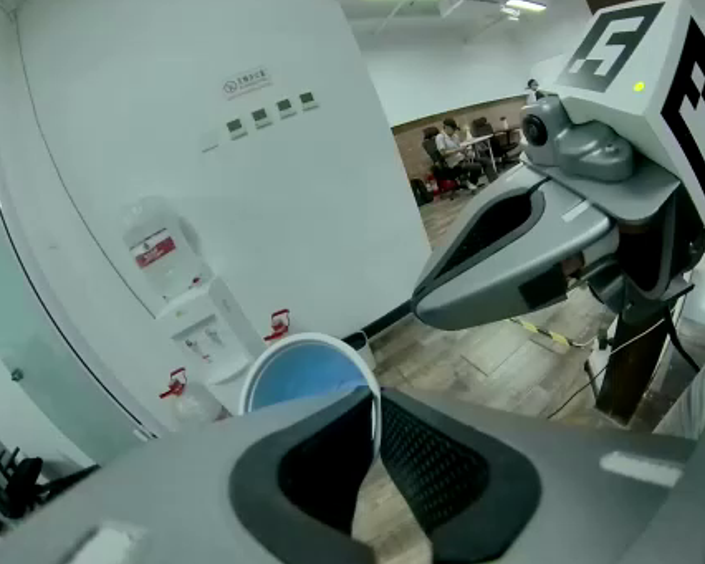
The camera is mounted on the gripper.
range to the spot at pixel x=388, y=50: 3.19 m
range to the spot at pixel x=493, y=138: 4.11 m
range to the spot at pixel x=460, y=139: 3.40 m
